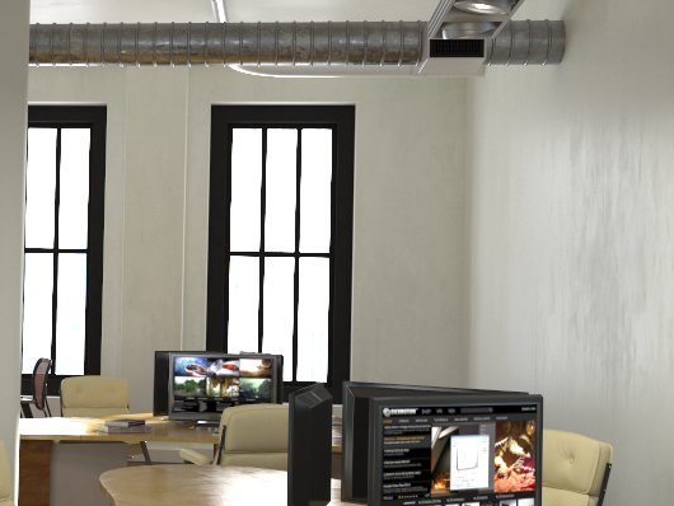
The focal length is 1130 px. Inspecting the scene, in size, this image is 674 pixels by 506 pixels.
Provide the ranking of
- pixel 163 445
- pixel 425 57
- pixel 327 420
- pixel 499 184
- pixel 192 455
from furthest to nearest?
1. pixel 163 445
2. pixel 499 184
3. pixel 425 57
4. pixel 192 455
5. pixel 327 420

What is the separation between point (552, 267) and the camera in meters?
8.68

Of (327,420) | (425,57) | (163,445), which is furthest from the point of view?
(163,445)

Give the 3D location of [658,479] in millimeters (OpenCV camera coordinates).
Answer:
(1667, 1206, 6306)

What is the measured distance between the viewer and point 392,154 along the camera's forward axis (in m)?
12.6

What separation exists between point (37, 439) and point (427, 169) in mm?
6360

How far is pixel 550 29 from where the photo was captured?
851 centimetres

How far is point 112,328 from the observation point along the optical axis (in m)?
12.3

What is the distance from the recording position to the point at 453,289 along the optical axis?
12.5m

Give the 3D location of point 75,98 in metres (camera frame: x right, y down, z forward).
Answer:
(-2.91, -1.74, 12.40)

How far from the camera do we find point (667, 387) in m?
6.22

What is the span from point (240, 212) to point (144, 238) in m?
7.88

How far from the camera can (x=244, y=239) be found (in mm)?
19963

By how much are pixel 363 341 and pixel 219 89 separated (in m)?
3.18

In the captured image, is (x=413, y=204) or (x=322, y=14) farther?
(x=413, y=204)

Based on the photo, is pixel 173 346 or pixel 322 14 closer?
pixel 322 14

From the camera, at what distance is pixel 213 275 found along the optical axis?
1255 centimetres

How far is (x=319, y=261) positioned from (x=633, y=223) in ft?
45.0

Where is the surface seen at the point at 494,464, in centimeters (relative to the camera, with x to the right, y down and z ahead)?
(54, 75, 412)

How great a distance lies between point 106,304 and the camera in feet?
40.3

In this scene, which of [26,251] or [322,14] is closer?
[322,14]

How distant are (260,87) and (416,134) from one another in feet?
5.81

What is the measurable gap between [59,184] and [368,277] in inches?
143
